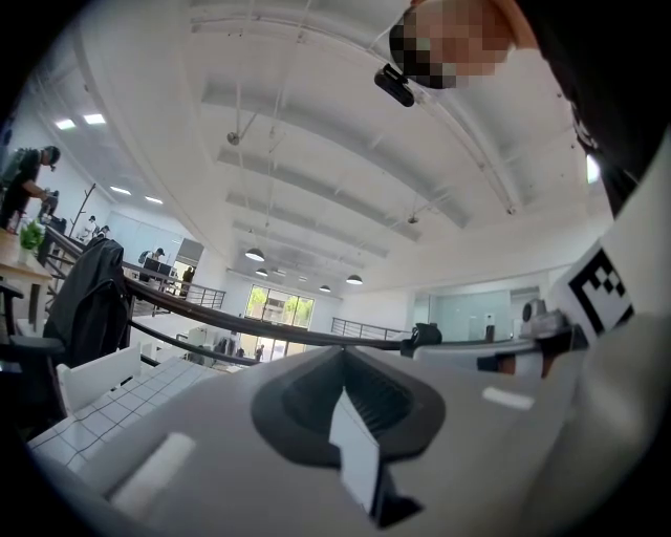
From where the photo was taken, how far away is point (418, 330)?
40.15 inches

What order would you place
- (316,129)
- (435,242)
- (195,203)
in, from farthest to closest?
(435,242), (195,203), (316,129)

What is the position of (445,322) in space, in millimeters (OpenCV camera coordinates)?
(3417, 1730, 4358)

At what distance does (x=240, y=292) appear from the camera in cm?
519.6

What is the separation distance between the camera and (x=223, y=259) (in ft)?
15.062

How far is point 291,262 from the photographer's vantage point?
586.0 cm

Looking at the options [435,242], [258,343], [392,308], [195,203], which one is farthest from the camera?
[258,343]

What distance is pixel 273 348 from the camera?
529.1 centimetres

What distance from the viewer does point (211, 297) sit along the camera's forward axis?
428.5 centimetres

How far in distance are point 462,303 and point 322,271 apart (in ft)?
16.625

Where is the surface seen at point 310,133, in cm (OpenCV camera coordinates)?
(-37.7, -188.4, 180.6)

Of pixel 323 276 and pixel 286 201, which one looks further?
pixel 323 276

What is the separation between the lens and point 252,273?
213.82 inches

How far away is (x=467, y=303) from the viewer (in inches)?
156.89

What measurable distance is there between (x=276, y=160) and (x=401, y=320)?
192.75 inches

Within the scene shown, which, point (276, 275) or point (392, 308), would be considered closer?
point (392, 308)

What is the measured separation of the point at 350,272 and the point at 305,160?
448.3 cm

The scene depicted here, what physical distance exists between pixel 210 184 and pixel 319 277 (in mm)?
4746

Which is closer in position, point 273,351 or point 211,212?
point 211,212

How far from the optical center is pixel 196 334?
406.3cm

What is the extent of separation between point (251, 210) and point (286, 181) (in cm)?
147.8

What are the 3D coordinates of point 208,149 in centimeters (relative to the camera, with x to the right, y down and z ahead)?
(-237.8, -218.6, 200.2)

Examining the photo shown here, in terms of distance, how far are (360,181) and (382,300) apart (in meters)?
3.652
